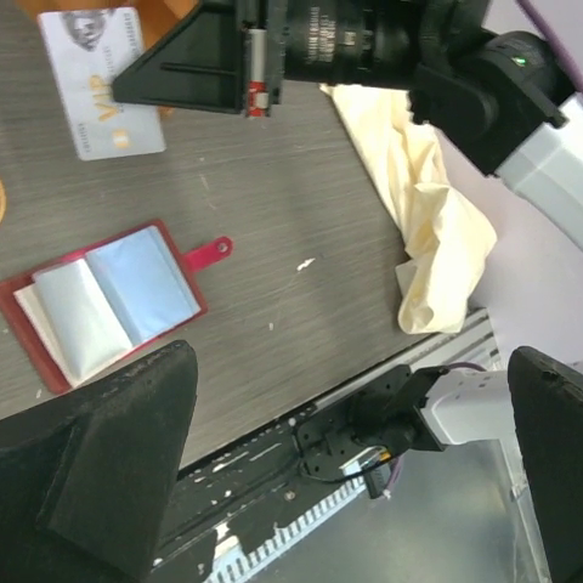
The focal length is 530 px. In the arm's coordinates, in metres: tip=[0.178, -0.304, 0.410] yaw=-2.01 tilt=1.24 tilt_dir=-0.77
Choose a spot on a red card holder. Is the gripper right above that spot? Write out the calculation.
Red card holder: pixel (203, 255)
Going straight down, the gripper lands at: (32, 397)
Offset right in the picture ≈ 0.131 m
Offset up in the picture ≈ 0.144 m
Picture right, in the arm's axes = (cos(yaw), sin(yaw)) = (cos(-2.01), sin(-2.01)) = (-0.425, -0.905)
Picture up, in the arm's axes = (-sin(yaw), cos(yaw)) = (0.905, -0.425)
Move = offset right × picture right + offset up × picture up = 0.131 × (-0.425, -0.905) + 0.144 × (0.905, -0.425) = (0.075, -0.180) m
Target = tip + move = (0.178, -0.304) + (0.075, -0.180) = (0.253, -0.484) m
Distance to move = √(0.075² + (-0.180)²) = 0.195 m
Lined up (within 0.02 m)? 0.195 ≥ 0.02, so no
